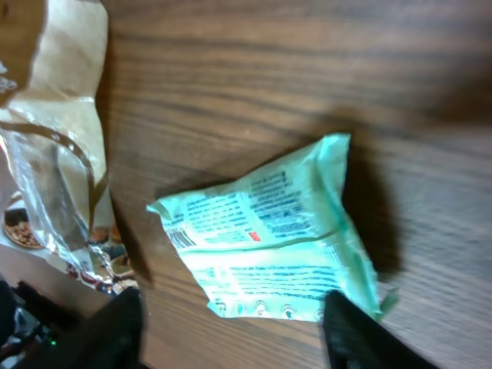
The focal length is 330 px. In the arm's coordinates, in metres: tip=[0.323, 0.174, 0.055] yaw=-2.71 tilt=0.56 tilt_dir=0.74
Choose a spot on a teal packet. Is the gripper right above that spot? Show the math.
Teal packet: pixel (260, 230)
Going straight down, the gripper lands at: (291, 225)
Gap right in the picture: about -0.012 m
Gap up in the picture: about -0.010 m
Picture right, in the arm's axes = (cos(yaw), sin(yaw)) = (cos(-2.71), sin(-2.71)) = (-0.908, -0.418)
Picture up, in the arm's axes = (-sin(yaw), cos(yaw)) = (0.418, -0.908)
Move = gap right * picture right + gap up * picture up = -0.012 * (-0.908, -0.418) + (-0.010) * (0.418, -0.908) = (0.007, 0.014) m
New position = tip + move = (0.323, 0.174) + (0.007, 0.014) = (0.330, 0.188) m
Length of the move = sqrt(0.007^2 + 0.014^2) = 0.016 m
Lined up (within 0.02 m)? 0.016 < 0.02, so yes
